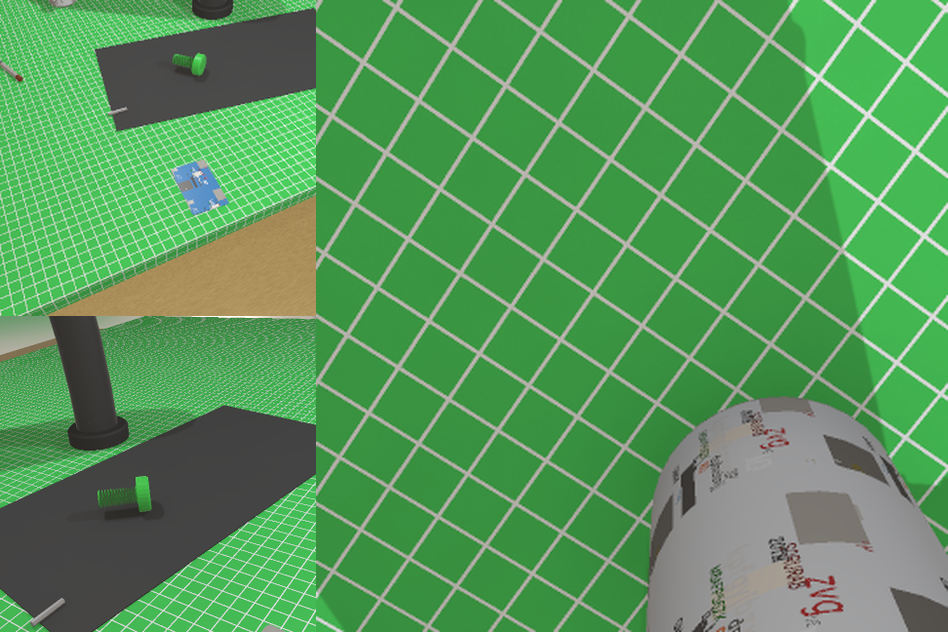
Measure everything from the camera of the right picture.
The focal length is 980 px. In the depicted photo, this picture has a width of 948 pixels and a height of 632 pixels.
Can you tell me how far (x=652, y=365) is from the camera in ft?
0.818

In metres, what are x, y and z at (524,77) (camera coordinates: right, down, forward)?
(-0.025, -0.055, 0.235)

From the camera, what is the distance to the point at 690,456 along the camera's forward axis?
233 mm

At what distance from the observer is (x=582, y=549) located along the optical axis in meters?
0.262

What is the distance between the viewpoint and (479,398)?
0.830 feet

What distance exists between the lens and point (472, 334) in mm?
249

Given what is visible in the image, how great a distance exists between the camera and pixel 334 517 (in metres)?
0.262

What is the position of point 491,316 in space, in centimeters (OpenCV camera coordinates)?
(-3.5, 0.0, 24.8)

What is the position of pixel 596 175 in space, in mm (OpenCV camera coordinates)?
(-8, -34, 239)

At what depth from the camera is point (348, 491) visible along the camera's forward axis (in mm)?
260

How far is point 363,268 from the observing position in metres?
0.246

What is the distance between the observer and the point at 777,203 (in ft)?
0.783
